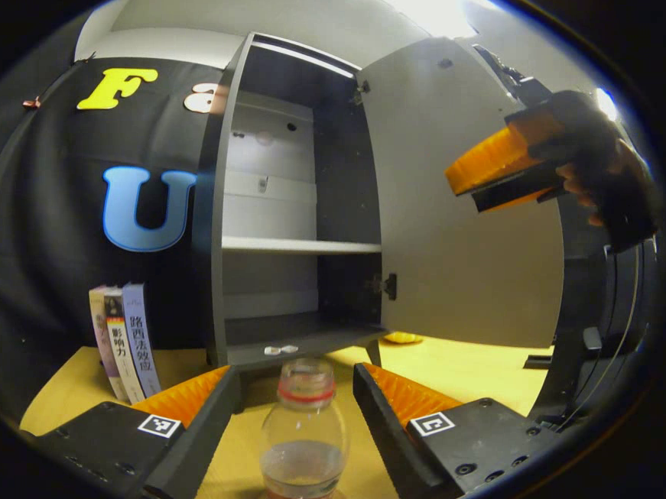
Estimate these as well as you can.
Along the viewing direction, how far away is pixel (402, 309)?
19.5 inches
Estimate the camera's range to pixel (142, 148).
22.8 inches
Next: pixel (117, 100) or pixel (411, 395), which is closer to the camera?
Pixel (411, 395)
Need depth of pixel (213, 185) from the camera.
12.5 inches
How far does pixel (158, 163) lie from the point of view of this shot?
24.5 inches
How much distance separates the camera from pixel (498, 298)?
13.1 inches
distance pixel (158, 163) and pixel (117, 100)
16.7 inches
